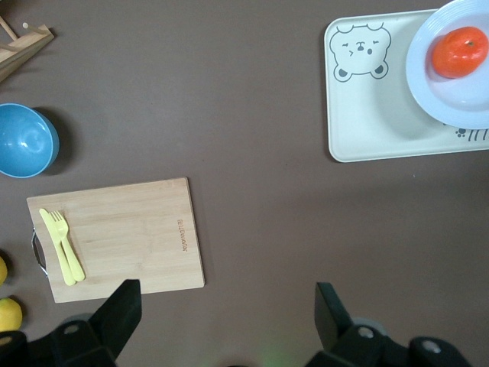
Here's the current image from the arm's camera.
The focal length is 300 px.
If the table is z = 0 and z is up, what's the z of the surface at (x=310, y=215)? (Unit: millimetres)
0 mm
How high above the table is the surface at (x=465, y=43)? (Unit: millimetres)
54 mm
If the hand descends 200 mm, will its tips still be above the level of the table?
yes
